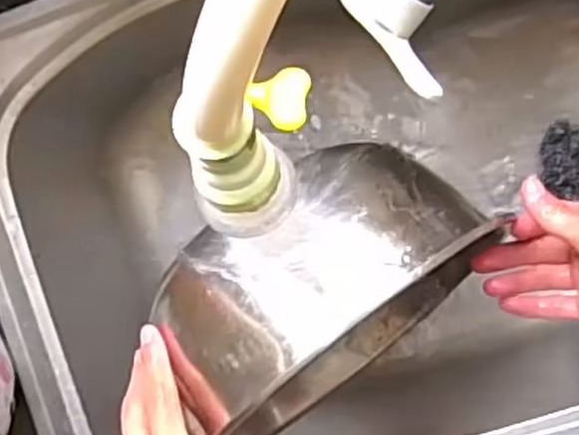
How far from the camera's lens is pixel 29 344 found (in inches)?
23.05

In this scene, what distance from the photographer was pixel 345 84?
715 mm

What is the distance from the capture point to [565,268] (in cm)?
47.6

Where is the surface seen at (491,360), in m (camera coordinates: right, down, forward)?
(0.184, 0.129, 0.680)

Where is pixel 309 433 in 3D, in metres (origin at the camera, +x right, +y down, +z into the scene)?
(0.018, 0.184, 0.659)

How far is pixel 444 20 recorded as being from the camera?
27.12 inches

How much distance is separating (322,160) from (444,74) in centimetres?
29.1

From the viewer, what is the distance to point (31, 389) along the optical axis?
0.584 m

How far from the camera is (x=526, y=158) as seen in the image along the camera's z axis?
2.238 feet

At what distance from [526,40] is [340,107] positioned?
7.25 inches

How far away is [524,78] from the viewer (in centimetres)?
68.1

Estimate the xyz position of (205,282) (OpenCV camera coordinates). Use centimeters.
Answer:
(-4.6, 3.6, 42.9)

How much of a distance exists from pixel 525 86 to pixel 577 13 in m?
0.078

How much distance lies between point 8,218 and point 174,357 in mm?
219

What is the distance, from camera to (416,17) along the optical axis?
45.1 cm

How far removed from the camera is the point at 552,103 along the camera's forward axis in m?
0.675
